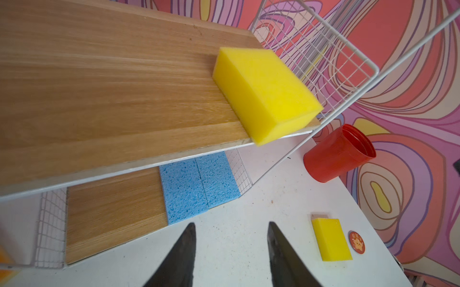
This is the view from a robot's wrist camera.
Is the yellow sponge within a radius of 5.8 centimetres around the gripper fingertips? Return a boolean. False
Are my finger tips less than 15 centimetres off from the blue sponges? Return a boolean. False
